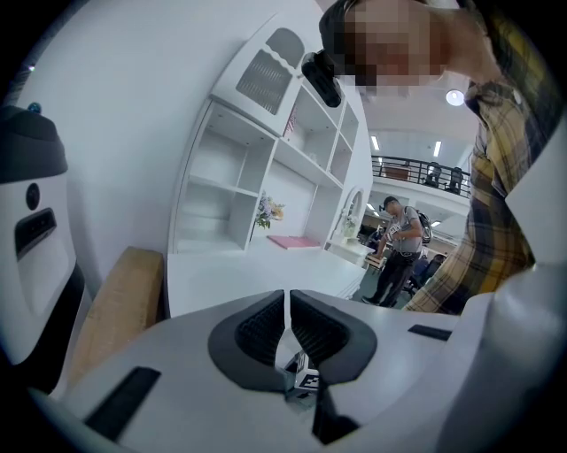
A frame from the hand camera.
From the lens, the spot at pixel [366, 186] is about 206.6 cm away.
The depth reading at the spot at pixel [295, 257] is 68.7 cm.
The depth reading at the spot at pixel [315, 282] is 48.3 cm.
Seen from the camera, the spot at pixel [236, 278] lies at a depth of 36.8 cm.
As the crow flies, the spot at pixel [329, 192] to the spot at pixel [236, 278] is 92.1 cm.
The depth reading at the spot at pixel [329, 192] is 101.9 cm.
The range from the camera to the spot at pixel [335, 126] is 66.9 cm.
